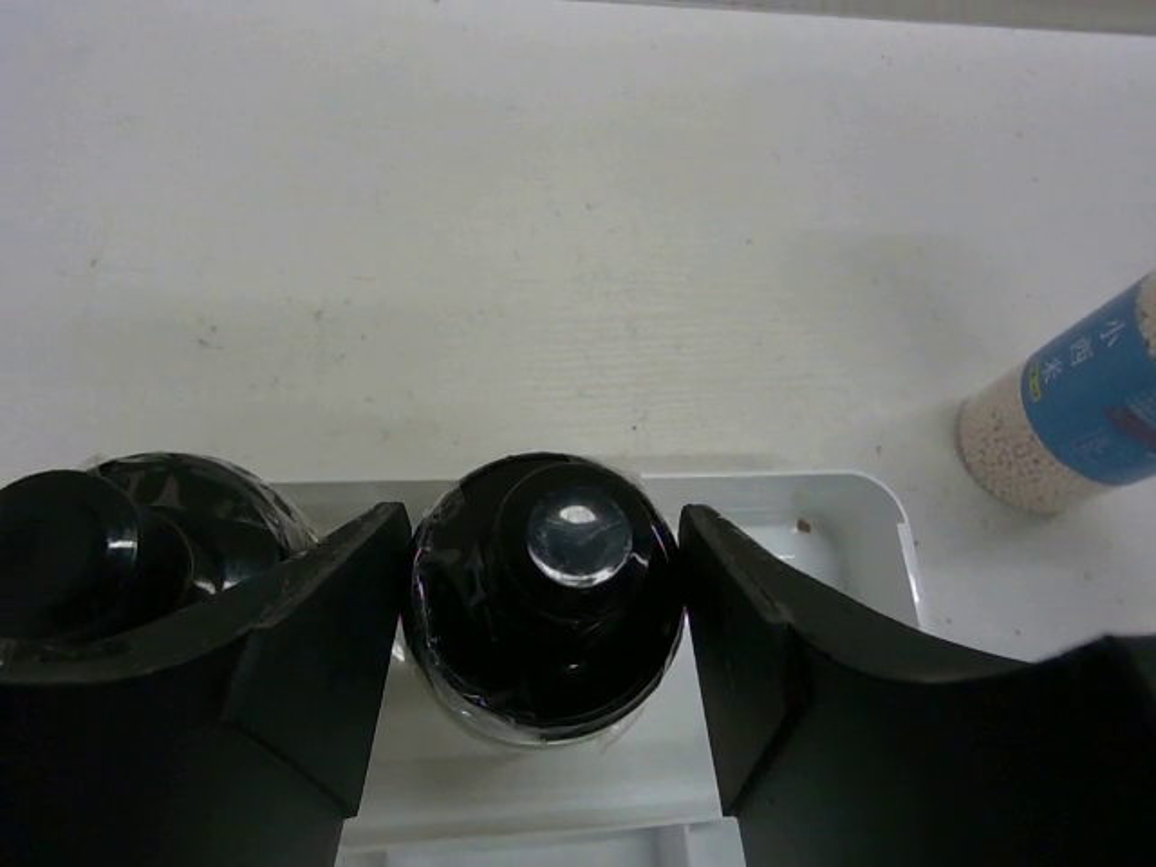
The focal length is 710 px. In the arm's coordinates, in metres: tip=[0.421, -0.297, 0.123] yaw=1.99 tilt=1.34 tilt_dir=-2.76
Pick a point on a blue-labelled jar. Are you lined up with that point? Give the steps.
Blue-labelled jar: at (1066, 407)
Where the gripper would land, going straight down: (542, 521)
Gap right in the image ≈ 0.190 m
Gap up in the image ≈ 0.067 m
Image right, in the arm's axes = (cos(yaw), sin(yaw)) = (cos(1.99), sin(1.99)) = (-0.407, 0.913)
Image up, in the arm's axes = (-sin(yaw), cos(yaw)) = (-0.913, -0.407)
Move = gap right × image right + gap up × image up = 0.190 × (-0.407, 0.913) + 0.067 × (-0.913, -0.407) = (-0.139, 0.146) m
New position = tip + move = (0.421, -0.297) + (-0.139, 0.146) = (0.282, -0.151) m
Length of the move = √((-0.139)² + 0.146²) = 0.202 m
Lined up (within 0.02 m)? 0.202 ≥ 0.02, so no
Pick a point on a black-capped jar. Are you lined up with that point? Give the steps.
Black-capped jar: at (542, 605)
Where the gripper would land, going straight down: (542, 521)
Gap right in the image ≈ -0.003 m
Gap up in the image ≈ -0.024 m
Image right, in the arm's axes = (cos(yaw), sin(yaw)) = (cos(1.99), sin(1.99)) = (-0.407, 0.913)
Image up, in the arm's axes = (-sin(yaw), cos(yaw)) = (-0.913, -0.407)
Move = gap right × image right + gap up × image up = -0.003 × (-0.407, 0.913) + (-0.024) × (-0.913, -0.407) = (0.023, 0.007) m
New position = tip + move = (0.421, -0.297) + (0.023, 0.007) = (0.444, -0.290) m
Length of the move = √(0.023² + 0.007²) = 0.024 m
Lined up (within 0.02 m)? 0.024 ≥ 0.02, so no
